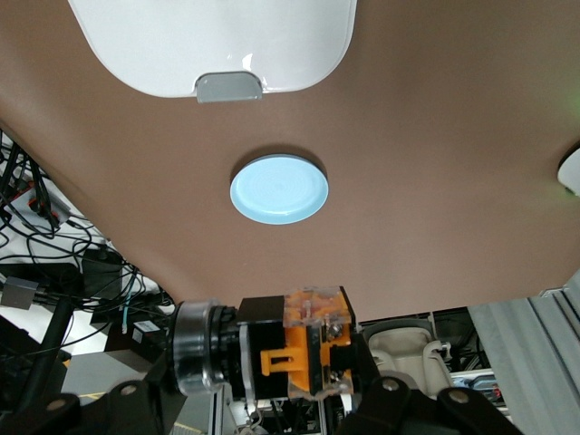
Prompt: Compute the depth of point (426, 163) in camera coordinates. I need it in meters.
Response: 0.669 meters.

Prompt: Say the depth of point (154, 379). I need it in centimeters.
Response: 11.8 centimeters.

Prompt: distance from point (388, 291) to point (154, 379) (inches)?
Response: 40.9 inches.

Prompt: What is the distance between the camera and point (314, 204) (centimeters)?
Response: 72.1 centimeters.

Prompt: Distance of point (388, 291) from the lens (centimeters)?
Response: 108.2 centimeters.

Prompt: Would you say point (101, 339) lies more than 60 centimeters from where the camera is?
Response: Yes.

